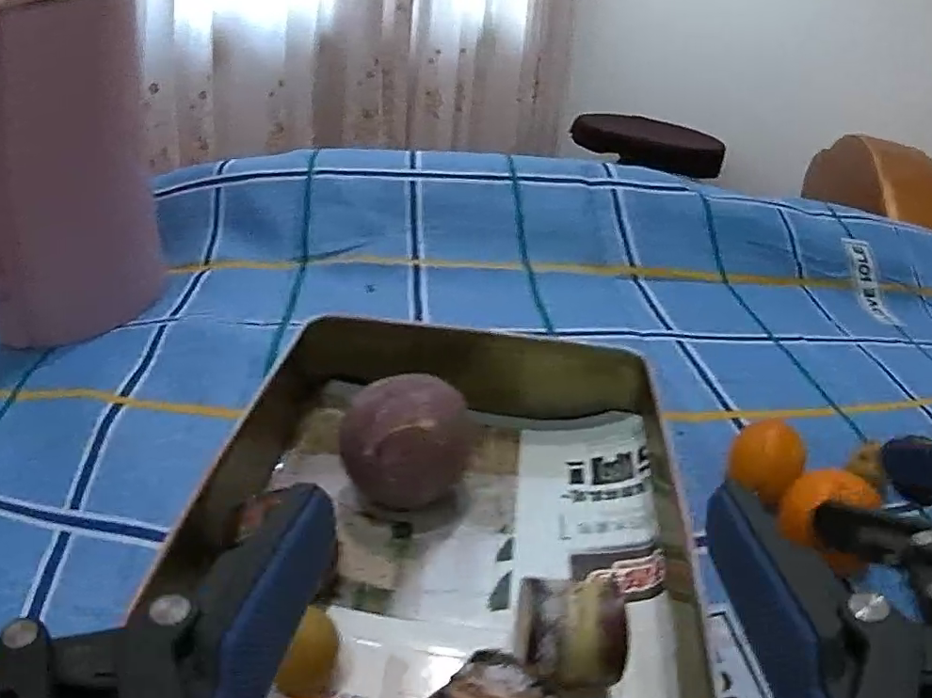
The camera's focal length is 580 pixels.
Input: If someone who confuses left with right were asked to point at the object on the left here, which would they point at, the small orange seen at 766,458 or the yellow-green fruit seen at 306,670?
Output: the small orange
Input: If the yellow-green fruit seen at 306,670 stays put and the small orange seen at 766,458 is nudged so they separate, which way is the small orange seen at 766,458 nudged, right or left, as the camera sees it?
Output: right
